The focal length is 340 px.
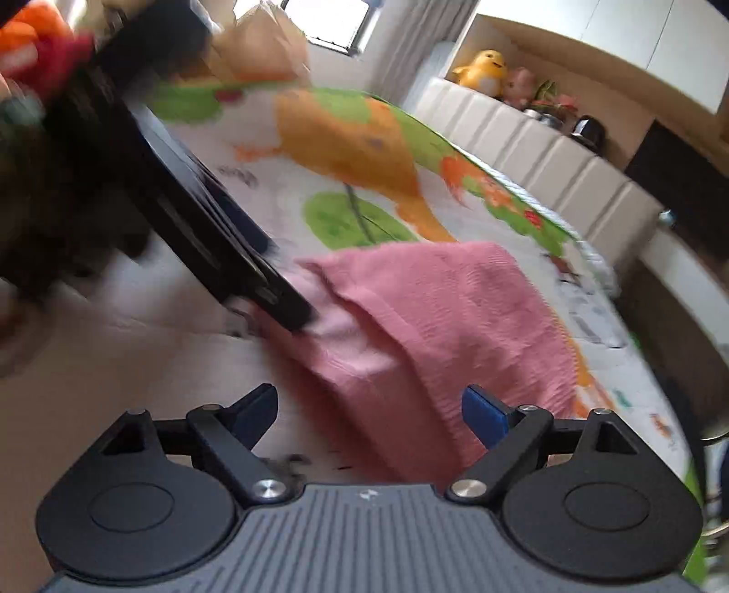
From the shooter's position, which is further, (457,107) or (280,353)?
(457,107)

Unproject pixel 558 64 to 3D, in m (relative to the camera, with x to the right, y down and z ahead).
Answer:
(1.238, -1.636, 1.509)

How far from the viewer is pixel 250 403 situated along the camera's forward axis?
0.113m

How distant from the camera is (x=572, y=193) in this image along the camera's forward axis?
3.897 ft

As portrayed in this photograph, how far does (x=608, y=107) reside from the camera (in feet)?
4.372

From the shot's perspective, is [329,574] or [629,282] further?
[629,282]

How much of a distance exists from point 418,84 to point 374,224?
106.54 inches

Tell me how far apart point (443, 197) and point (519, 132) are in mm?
1225

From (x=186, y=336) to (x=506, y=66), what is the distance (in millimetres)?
2430

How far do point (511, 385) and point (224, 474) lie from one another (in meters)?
0.172

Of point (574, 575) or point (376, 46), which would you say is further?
point (376, 46)

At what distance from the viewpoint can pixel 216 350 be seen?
184mm

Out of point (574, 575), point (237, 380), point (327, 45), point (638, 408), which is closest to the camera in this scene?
point (574, 575)

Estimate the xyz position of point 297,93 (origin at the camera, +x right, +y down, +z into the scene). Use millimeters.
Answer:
(-109, -341, 435)

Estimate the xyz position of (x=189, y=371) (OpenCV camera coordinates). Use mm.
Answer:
(-97, 30, 166)

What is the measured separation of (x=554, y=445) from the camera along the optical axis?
3.24 inches

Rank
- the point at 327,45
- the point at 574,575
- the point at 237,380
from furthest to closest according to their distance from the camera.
the point at 327,45 → the point at 237,380 → the point at 574,575

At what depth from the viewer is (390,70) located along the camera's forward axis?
233.3cm

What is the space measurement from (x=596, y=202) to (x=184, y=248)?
1470mm

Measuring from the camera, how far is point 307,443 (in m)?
0.166

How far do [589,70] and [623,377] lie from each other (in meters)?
1.932

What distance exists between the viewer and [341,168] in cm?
41.2

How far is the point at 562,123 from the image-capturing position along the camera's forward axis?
1.342m
